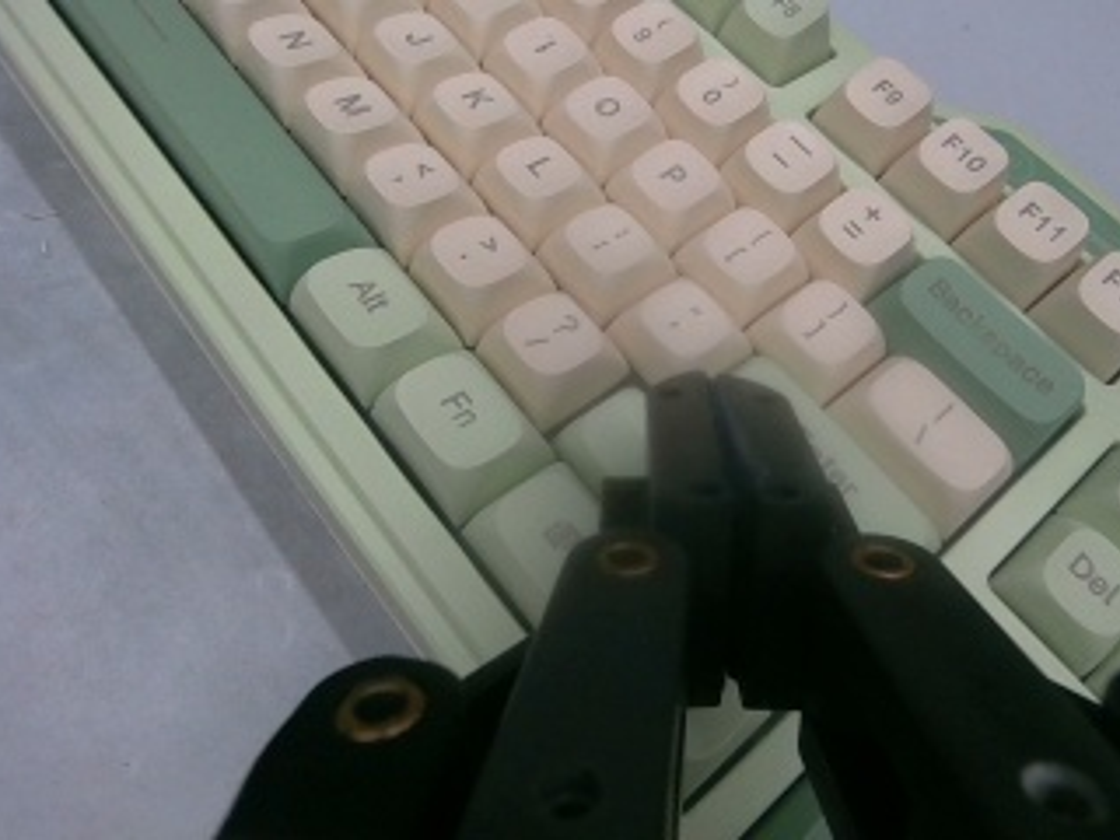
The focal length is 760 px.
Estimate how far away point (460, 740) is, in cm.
5.7
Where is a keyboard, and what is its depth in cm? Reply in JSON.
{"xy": [484, 208], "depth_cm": 12.9}
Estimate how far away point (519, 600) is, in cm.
10.2
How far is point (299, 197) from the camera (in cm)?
12.0
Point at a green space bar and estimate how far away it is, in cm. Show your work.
Position in the image: (288, 222)
Edges: (170, 155), (253, 91)
Size in pixels = √((253 - 170)² + (155 - 91)²) = 105 px
Real size ≈ 1.7 cm
Depth = focal length × real size / size in pixels = 760 × 1.7 / 105 = 12.3 cm
